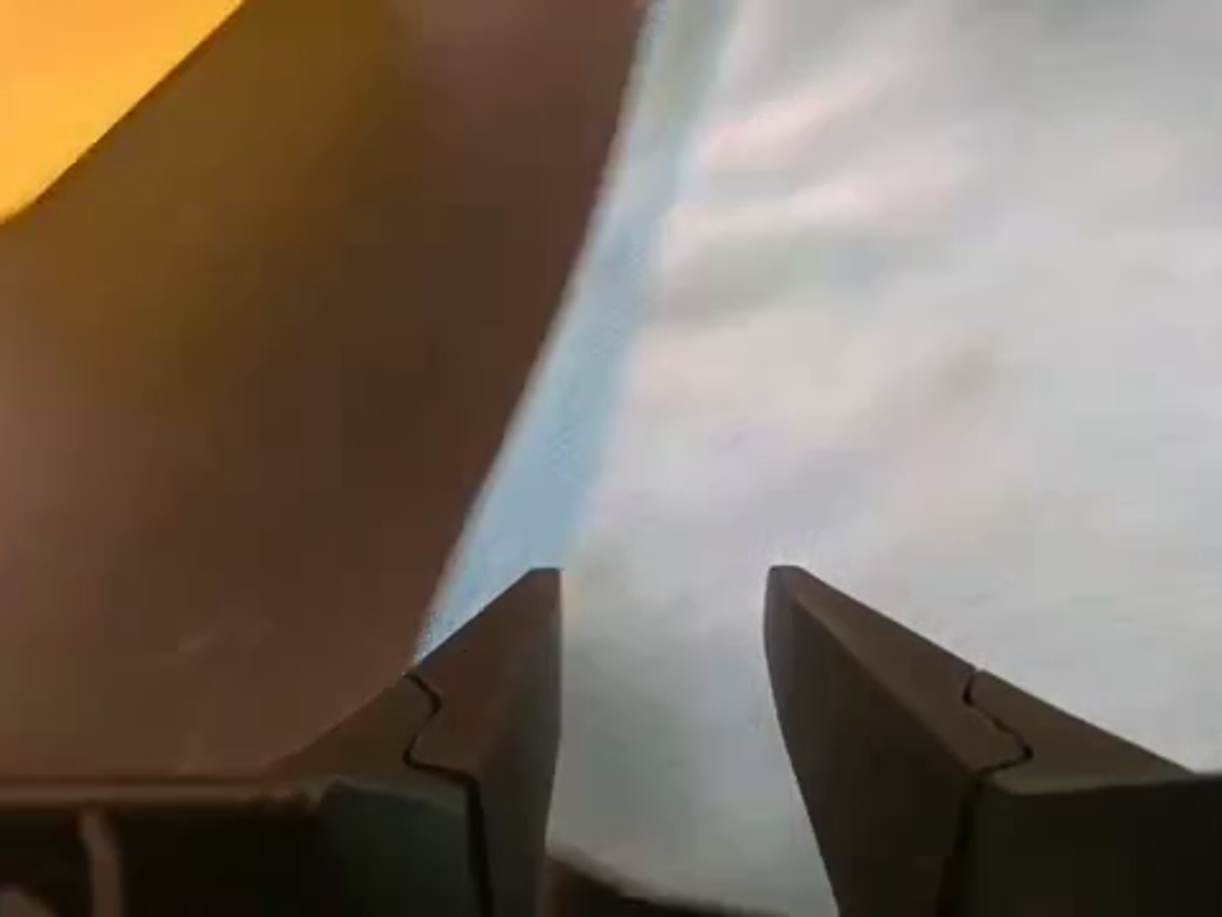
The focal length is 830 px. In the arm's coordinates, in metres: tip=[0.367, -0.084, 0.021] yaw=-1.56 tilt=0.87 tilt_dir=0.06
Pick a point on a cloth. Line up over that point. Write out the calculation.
Cloth: pixel (994, 357)
Spot straight below the gripper: (665, 676)
Error right in the image ≈ 0.066 m
Error up in the image ≈ 0.059 m
Image right, in the arm's axes = (cos(yaw), sin(yaw)) = (cos(-1.56), sin(-1.56)) = (0.011, -1.000)
Image up, in the arm's axes = (-sin(yaw), cos(yaw)) = (1.000, 0.011)
Move = error right × image right + error up × image up = 0.066 × (0.011, -1.000) + 0.059 × (1.000, 0.011) = (0.060, -0.065) m
Goal = tip + move = (0.367, -0.084) + (0.060, -0.065) = (0.427, -0.149) m
Distance to move = √(0.060² + (-0.065)²) = 0.088 m
Lined up already (within 0.02 m)? 0.088 ≥ 0.02, so no
